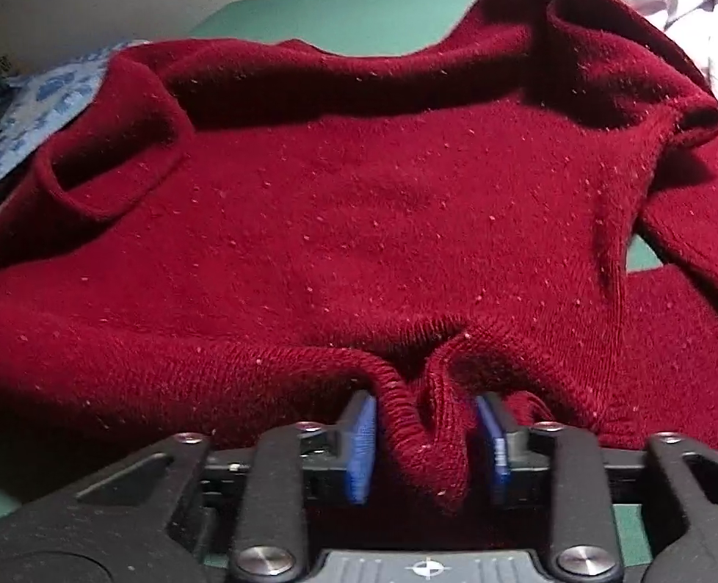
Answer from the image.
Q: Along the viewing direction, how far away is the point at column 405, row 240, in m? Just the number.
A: 0.257
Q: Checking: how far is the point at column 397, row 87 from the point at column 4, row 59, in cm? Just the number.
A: 105.3
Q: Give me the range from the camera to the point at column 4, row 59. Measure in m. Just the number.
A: 0.916
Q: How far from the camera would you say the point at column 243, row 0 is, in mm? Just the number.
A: 722
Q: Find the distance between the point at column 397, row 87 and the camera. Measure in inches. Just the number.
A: 13.6
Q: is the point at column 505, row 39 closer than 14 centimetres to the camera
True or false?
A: False.
